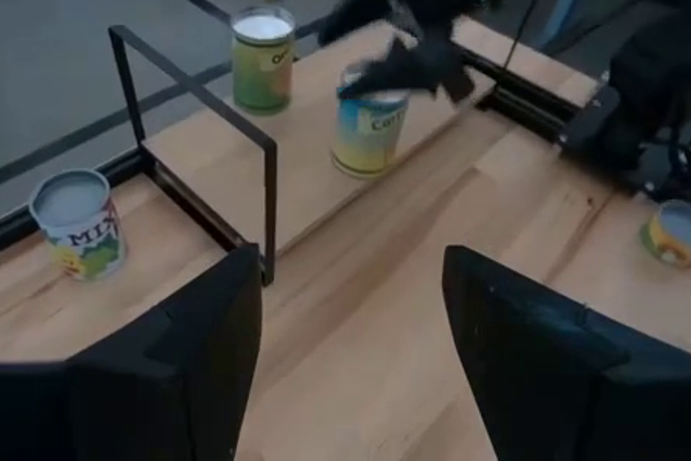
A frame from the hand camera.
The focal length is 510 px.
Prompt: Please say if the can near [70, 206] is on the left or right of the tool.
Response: Left

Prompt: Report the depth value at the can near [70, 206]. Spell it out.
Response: Four hundred twenty-four millimetres

